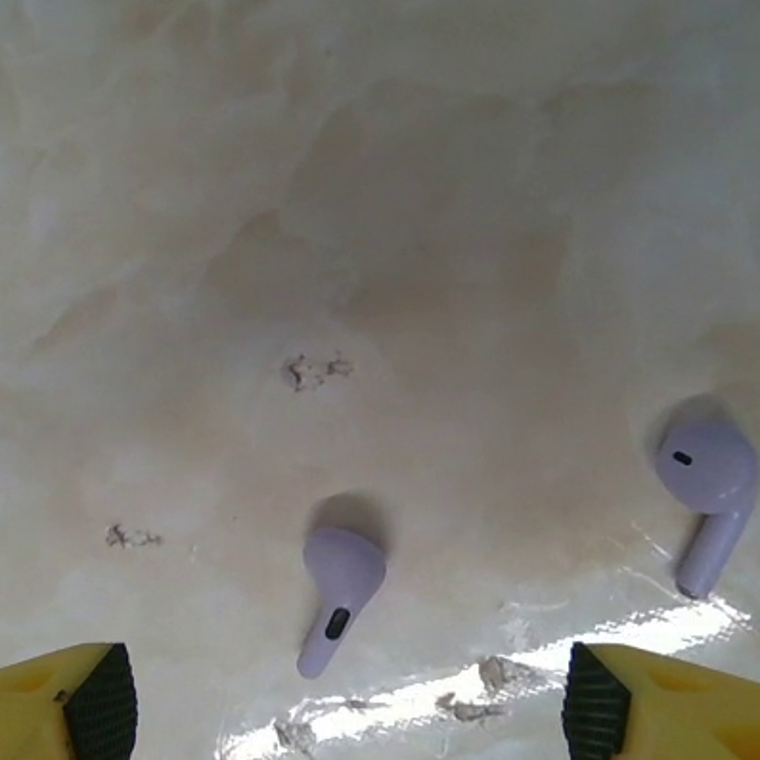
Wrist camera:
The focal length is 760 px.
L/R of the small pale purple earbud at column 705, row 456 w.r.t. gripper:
Right.
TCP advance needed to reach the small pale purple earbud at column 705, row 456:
43 mm.
